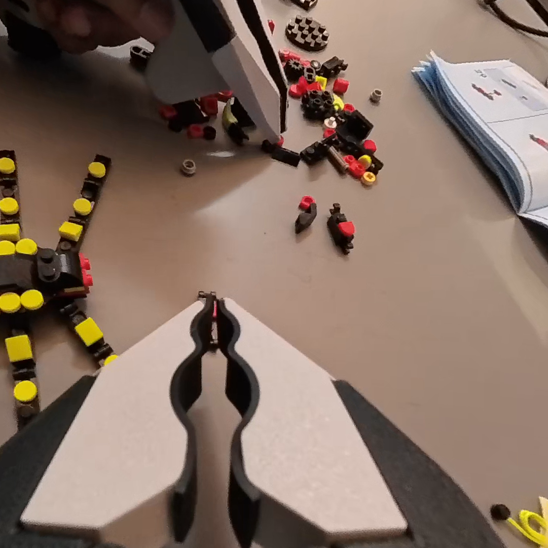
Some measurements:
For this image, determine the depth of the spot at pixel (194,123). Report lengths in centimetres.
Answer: 25 centimetres.
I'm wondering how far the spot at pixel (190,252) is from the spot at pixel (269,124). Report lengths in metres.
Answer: 0.09 metres.
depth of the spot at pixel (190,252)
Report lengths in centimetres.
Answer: 20 centimetres.
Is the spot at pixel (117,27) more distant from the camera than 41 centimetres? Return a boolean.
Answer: False
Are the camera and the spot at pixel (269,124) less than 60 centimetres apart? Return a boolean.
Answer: True
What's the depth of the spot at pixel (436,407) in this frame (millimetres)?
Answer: 203 millimetres.
